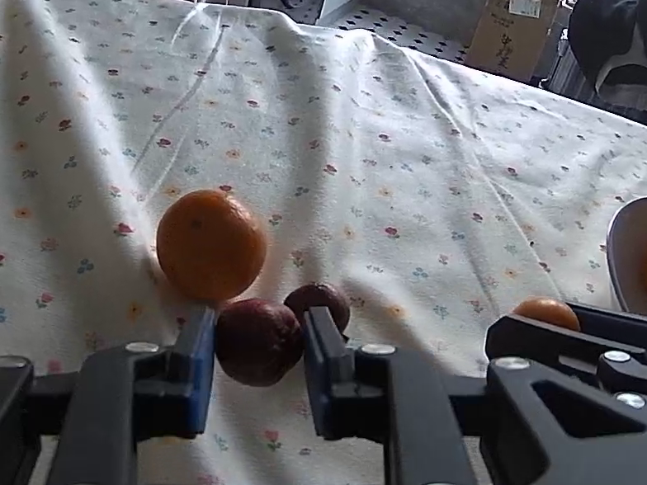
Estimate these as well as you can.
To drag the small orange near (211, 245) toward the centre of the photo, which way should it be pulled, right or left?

right

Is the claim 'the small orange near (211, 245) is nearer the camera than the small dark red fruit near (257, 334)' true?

no

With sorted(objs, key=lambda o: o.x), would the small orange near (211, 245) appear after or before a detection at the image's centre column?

before

